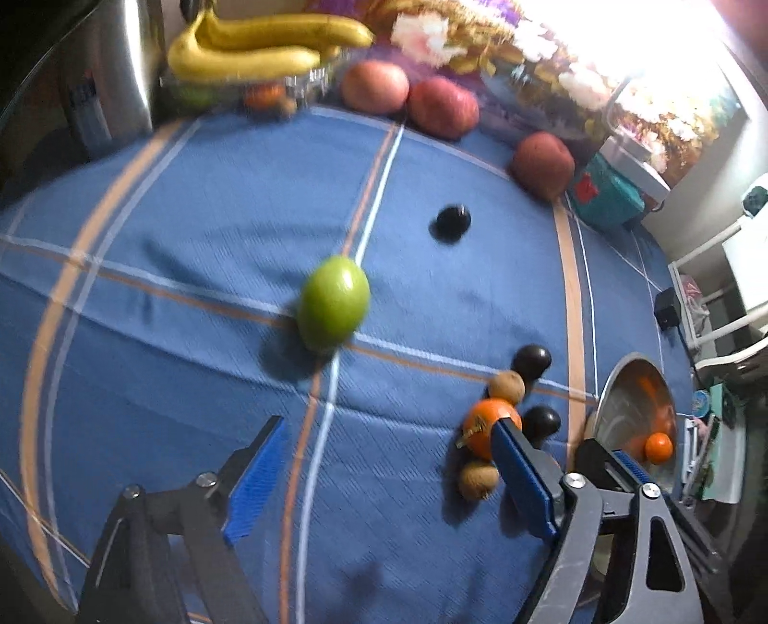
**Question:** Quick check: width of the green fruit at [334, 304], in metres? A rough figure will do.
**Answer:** approx. 0.05 m

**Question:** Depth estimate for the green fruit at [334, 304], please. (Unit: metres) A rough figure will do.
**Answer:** approx. 0.14 m

